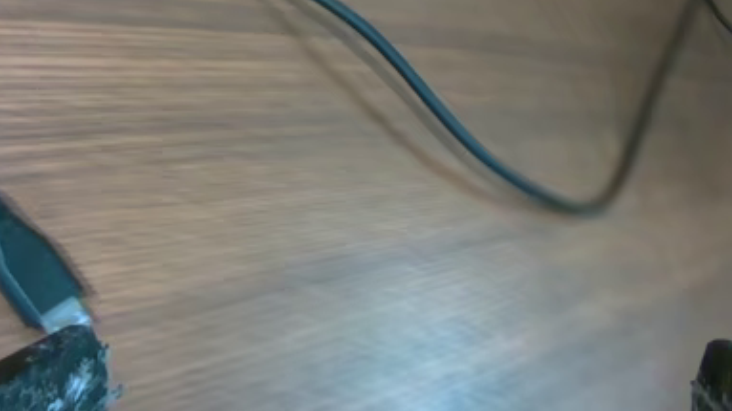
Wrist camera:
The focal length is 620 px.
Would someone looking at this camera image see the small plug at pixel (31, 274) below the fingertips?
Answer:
no
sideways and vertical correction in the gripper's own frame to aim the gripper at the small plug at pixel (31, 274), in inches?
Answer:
3.9 inches left / 1.2 inches down
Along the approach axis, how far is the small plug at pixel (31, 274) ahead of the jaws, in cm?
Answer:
6.0 centimetres
